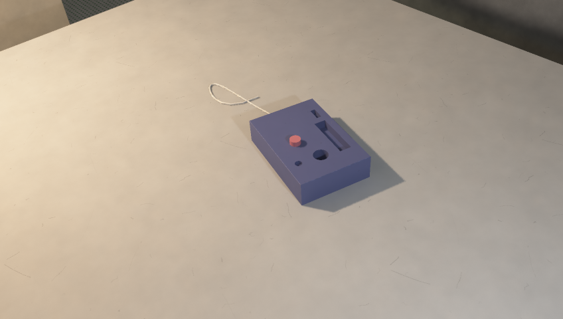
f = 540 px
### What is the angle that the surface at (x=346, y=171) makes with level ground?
89 degrees

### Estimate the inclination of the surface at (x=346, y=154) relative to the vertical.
90 degrees

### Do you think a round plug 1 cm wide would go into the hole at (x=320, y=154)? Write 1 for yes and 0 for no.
1

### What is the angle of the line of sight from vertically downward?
48 degrees

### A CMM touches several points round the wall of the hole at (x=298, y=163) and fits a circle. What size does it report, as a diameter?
1 cm

